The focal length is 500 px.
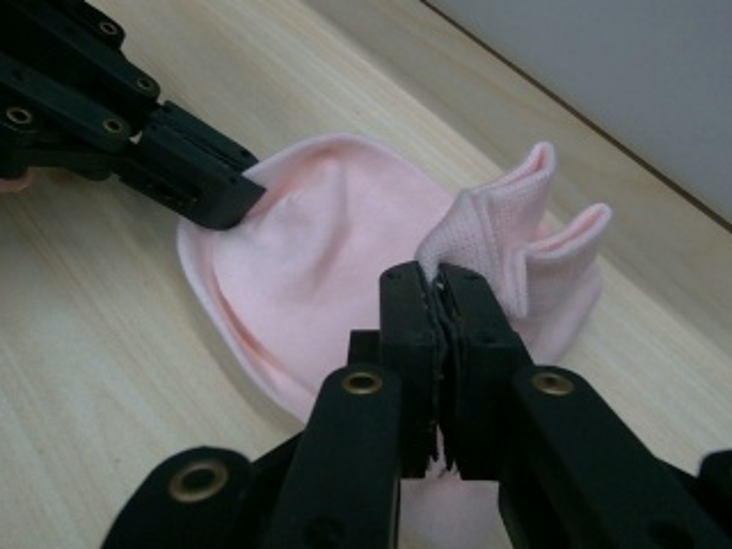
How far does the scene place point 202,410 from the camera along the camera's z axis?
0.15m

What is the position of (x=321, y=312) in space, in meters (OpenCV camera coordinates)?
(-0.014, 0.012, 0.161)

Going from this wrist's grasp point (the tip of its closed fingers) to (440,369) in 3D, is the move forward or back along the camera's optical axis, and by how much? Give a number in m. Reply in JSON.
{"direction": "back", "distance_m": 0.029}

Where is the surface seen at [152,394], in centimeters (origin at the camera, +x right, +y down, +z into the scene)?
(-6.7, 3.8, 15.8)

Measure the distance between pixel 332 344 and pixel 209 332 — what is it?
4.3 cm

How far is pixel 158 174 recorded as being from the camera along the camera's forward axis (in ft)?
0.50

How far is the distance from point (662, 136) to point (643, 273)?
1.92 inches

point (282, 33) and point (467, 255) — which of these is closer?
point (467, 255)

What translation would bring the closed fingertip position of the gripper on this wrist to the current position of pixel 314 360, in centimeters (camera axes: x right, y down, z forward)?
(-2.9, 1.9, 3.8)

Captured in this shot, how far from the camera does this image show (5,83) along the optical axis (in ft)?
0.41

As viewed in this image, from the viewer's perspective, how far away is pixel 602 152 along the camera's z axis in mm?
190

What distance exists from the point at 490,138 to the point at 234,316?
11.9 cm

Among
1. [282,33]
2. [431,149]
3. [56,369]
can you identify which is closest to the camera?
[56,369]

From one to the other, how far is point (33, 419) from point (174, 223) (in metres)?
0.08

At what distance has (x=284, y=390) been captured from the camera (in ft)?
0.47

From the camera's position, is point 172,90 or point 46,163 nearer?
point 46,163

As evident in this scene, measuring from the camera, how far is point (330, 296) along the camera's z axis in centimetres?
16.3

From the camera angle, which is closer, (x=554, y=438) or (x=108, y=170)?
(x=554, y=438)

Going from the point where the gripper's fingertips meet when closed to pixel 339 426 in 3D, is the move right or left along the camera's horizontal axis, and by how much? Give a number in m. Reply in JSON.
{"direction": "left", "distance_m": 0.017}

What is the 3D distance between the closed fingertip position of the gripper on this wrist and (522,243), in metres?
0.03

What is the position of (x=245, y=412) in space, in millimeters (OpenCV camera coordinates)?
(-37, 42, 154)

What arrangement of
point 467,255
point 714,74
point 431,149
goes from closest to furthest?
1. point 467,255
2. point 714,74
3. point 431,149

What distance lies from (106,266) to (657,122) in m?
0.20

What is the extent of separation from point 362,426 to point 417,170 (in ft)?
0.42

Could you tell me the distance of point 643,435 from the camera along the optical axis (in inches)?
5.78

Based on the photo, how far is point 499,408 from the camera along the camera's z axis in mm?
77

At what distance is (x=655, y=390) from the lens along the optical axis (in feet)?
0.50
